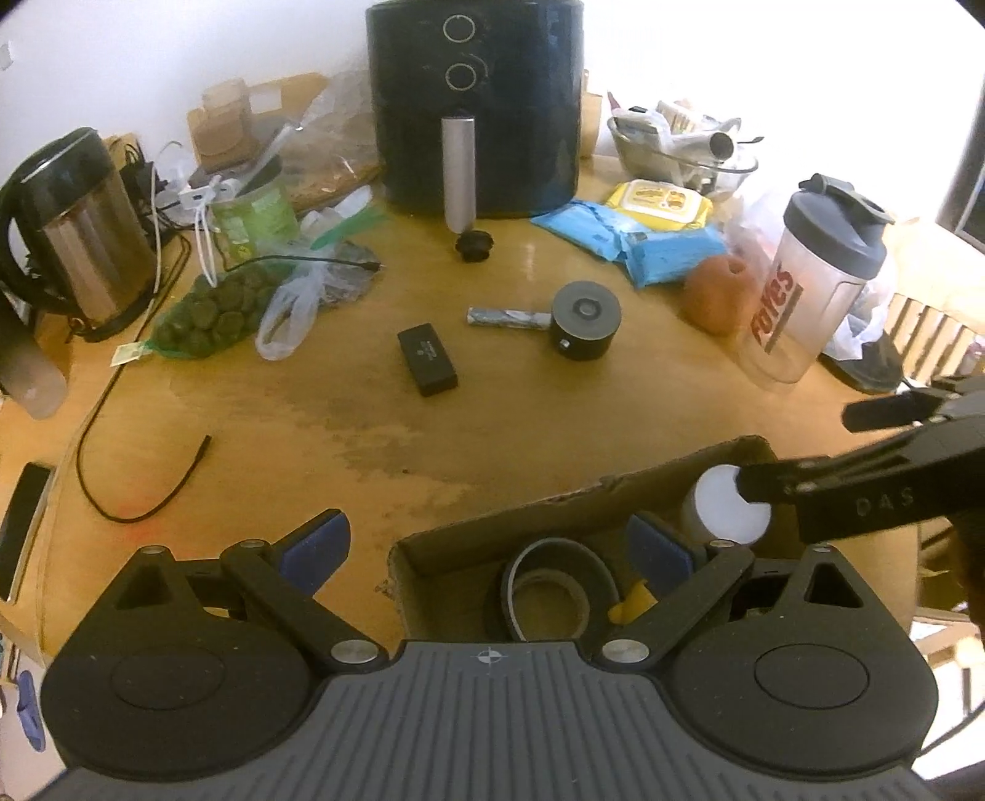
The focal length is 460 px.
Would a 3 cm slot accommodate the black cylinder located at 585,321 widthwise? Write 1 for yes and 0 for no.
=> 0
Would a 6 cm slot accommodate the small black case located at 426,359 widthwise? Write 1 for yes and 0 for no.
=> 1
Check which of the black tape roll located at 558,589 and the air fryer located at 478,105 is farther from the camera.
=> the air fryer
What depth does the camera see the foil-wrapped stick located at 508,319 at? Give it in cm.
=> roughly 40.6 cm
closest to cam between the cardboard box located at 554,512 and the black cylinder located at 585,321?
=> the cardboard box
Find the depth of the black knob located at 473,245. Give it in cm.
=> roughly 45.0 cm
